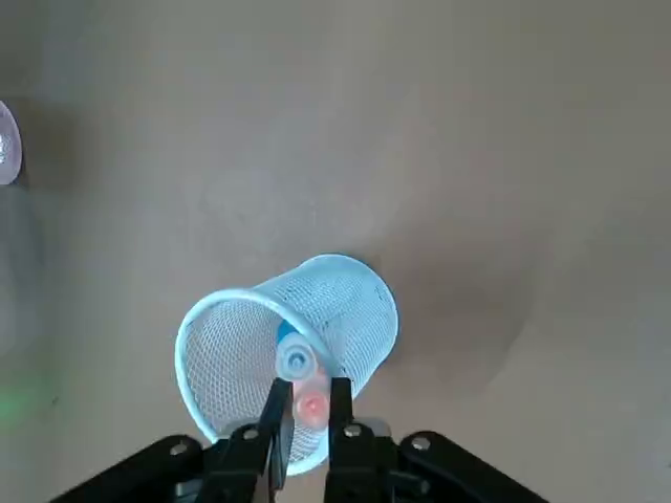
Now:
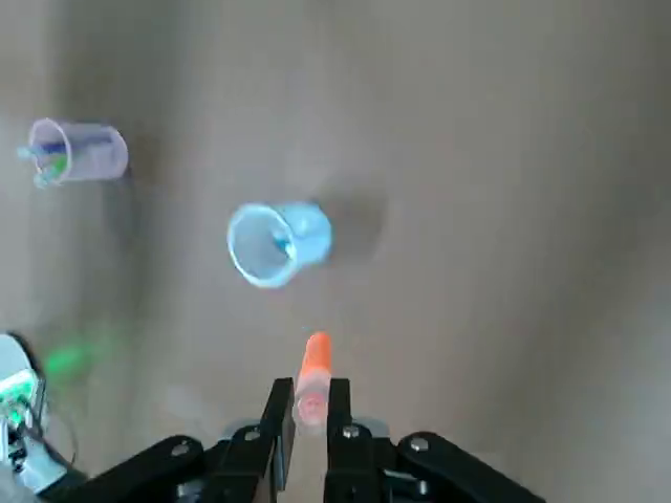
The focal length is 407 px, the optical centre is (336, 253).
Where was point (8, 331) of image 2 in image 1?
out of view
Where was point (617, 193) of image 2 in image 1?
out of view
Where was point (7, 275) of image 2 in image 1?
out of view
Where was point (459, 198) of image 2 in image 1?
out of view
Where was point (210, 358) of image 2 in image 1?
out of view
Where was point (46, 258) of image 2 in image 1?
out of view
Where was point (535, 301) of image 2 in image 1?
out of view
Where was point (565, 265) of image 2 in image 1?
out of view
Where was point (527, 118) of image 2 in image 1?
out of view
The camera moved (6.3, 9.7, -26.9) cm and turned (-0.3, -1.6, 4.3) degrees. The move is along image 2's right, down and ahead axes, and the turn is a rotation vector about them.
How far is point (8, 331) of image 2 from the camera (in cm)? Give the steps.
In image 1: out of view, so can't triangulate
Depth by eye ≈ 90.5 cm
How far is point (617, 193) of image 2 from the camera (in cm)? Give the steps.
In image 1: out of view, so can't triangulate
Depth by eye ≈ 36.9 cm
